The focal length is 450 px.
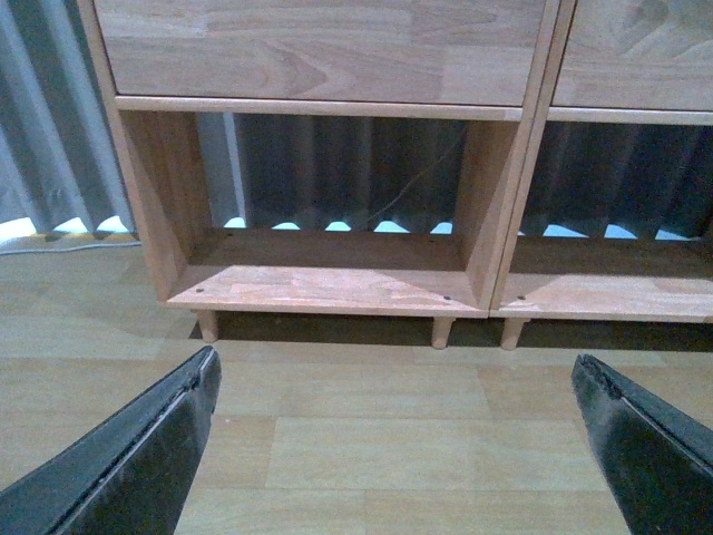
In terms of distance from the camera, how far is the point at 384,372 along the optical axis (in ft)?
2.807

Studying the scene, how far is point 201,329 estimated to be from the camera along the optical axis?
0.904 m

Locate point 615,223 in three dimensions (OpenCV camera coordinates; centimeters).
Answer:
(63.9, -12.4, 108.8)

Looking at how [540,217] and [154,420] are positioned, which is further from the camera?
[540,217]

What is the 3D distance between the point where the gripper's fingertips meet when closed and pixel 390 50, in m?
0.569

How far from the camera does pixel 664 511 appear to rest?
0.076m

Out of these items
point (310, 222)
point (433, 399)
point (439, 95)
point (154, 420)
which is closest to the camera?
point (154, 420)

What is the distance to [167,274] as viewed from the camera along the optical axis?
0.827 meters

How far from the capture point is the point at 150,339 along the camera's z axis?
0.905 metres

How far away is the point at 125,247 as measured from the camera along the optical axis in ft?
3.930

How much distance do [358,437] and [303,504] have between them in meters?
0.139

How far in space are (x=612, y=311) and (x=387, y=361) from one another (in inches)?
17.11

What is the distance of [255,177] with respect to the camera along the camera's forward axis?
1.042 m

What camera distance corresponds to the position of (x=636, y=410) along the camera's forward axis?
8.1cm

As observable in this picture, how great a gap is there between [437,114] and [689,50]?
0.330m

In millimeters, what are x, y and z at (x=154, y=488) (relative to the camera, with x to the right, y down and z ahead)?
(-35, 37, 76)

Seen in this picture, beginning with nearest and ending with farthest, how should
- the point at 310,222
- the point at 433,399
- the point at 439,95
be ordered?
the point at 439,95 < the point at 433,399 < the point at 310,222

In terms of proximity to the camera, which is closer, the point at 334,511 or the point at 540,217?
the point at 334,511

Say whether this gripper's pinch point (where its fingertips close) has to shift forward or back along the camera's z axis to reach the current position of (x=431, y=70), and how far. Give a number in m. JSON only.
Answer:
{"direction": "forward", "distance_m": 0.488}

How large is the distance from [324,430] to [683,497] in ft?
2.350

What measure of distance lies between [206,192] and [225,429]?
52.0 cm

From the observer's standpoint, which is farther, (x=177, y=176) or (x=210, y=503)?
(x=177, y=176)

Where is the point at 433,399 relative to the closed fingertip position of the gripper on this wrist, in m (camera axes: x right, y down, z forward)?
(0.132, 0.206, 0.703)

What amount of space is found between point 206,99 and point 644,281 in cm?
89.9

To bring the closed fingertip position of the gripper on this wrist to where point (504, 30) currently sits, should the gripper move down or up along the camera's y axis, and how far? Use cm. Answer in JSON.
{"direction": "up", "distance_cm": 33.1}

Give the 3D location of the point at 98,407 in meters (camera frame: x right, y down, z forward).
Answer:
(-0.448, 0.232, 0.766)

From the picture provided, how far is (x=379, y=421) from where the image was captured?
2.499ft
